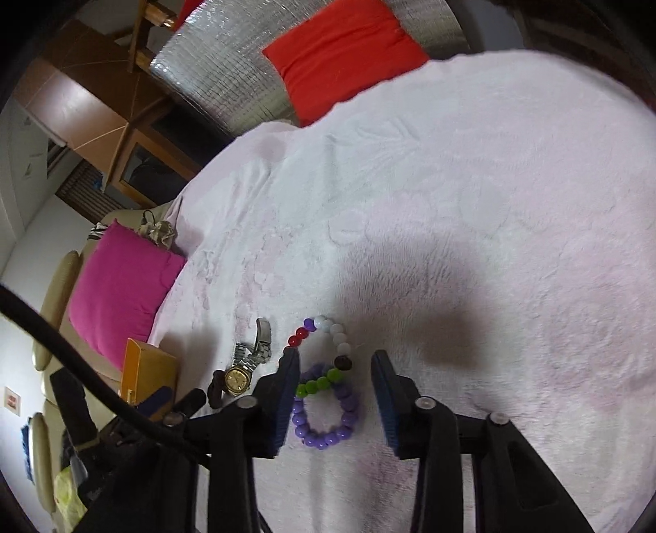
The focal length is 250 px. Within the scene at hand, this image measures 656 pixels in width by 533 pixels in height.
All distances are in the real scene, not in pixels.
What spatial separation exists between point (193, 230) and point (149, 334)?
31.1 cm

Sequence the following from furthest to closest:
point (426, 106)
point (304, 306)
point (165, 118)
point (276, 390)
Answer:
point (165, 118)
point (426, 106)
point (304, 306)
point (276, 390)

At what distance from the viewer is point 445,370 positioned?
4.82 inches

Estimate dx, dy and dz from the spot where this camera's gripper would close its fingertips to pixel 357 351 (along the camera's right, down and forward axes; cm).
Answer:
(1.5, 0.4, 3.1)

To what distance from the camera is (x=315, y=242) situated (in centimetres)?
23.3

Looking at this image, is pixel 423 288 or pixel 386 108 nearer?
pixel 423 288

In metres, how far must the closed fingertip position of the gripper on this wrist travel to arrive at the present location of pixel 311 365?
0.054

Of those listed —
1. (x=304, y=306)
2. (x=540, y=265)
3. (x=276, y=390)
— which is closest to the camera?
(x=276, y=390)

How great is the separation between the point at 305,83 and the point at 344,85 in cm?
12.1

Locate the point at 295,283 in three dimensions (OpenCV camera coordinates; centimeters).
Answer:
(-3.3, -0.6, 22.7)

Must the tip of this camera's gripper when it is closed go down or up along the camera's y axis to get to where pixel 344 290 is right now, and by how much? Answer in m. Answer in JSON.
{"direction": "up", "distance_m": 0.035}

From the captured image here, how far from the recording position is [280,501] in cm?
13.7

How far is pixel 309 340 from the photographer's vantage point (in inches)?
7.46

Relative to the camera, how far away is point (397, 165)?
0.219m

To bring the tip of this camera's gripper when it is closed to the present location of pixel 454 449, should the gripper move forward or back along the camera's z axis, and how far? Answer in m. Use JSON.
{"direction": "back", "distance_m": 0.075}

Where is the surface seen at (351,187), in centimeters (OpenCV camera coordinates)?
(1.9, -10.5, 24.3)

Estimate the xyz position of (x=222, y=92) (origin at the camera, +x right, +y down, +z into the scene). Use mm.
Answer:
(-414, -743, 668)

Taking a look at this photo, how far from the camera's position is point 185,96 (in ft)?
2.111

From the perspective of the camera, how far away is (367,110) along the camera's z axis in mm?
337

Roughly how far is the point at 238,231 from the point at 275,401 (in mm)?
358

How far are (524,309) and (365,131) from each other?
0.300 metres

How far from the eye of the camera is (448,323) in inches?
5.26

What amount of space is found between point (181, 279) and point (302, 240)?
40.8cm

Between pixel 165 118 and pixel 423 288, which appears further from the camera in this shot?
pixel 165 118

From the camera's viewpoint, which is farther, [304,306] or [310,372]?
[304,306]

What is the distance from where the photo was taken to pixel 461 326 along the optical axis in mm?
128

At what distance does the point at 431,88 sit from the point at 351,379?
407 millimetres
